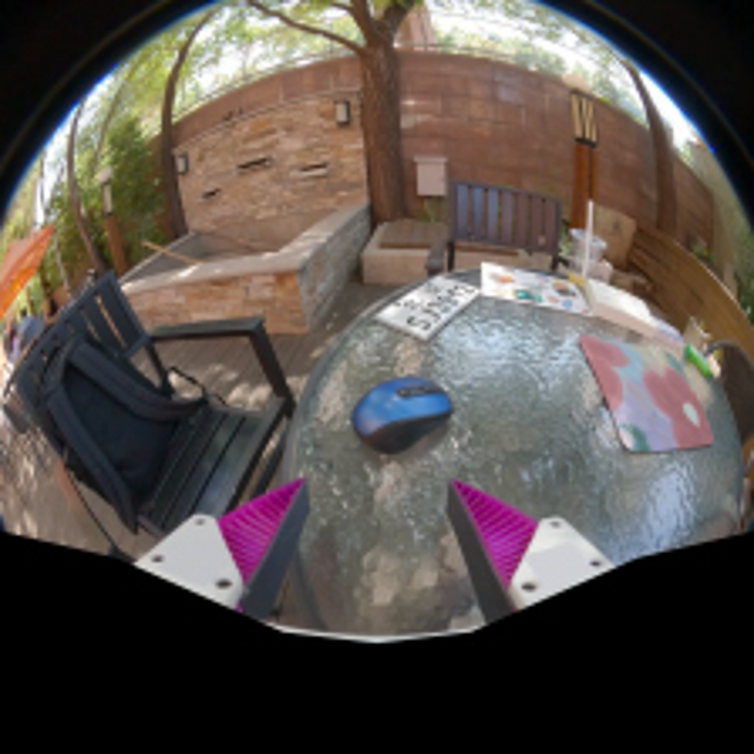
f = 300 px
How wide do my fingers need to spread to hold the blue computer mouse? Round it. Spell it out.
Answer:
six centimetres
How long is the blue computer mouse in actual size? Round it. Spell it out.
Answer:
eight centimetres
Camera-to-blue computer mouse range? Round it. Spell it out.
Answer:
twenty-four centimetres
